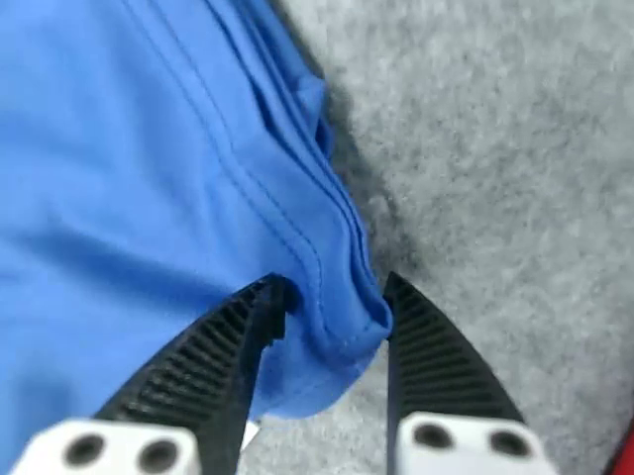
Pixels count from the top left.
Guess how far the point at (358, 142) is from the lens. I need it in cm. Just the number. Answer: 12.4
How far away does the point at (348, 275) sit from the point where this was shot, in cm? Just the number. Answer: 11.9
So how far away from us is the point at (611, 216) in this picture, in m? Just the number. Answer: 0.120
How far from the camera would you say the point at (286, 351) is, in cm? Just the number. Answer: 13.1
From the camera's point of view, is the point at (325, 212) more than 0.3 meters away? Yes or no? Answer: no
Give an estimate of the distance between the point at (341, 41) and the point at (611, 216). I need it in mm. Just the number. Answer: 85
